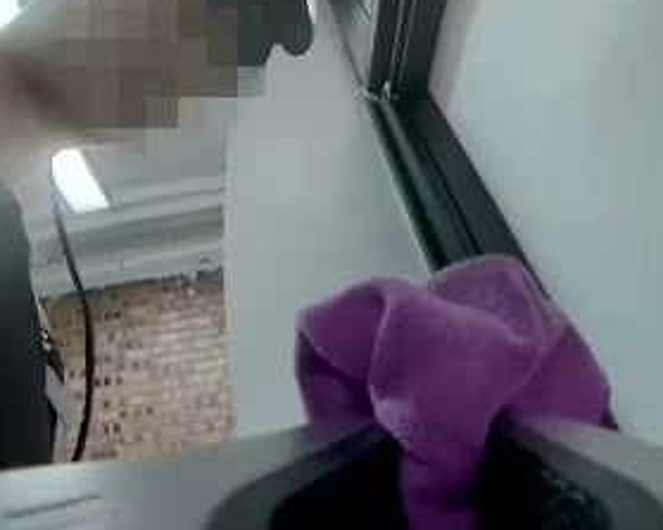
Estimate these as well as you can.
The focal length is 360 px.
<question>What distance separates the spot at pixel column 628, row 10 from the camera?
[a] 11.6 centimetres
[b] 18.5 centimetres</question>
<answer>[b]</answer>
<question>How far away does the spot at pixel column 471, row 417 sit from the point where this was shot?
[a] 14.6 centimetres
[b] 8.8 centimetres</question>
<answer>[b]</answer>
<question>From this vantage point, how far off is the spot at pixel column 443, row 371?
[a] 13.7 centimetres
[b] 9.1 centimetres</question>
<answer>[b]</answer>
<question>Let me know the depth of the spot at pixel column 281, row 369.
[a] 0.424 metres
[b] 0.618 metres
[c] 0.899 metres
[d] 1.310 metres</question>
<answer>[a]</answer>
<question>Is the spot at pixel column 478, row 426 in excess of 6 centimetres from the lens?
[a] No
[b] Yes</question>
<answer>[b]</answer>
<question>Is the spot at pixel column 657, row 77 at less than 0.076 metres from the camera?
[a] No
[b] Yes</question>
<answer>[a]</answer>
